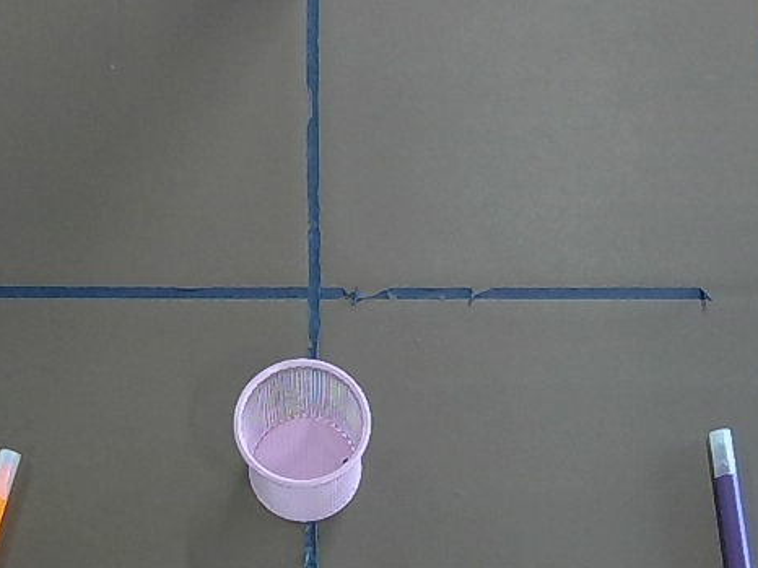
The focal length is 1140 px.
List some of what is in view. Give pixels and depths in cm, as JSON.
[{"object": "purple highlighter pen", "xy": [734, 536], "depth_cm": 82.6}]
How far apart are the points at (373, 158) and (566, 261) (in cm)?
18.2
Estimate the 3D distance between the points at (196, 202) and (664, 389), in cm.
40.2
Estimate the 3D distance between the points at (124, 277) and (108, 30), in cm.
24.2
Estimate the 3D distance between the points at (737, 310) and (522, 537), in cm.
25.9
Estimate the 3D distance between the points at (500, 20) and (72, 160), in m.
0.39
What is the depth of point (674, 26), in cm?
98.9
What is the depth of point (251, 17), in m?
0.99
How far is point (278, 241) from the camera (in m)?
0.92
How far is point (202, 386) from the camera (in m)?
0.87
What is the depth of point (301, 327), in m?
0.89
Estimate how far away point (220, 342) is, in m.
0.89
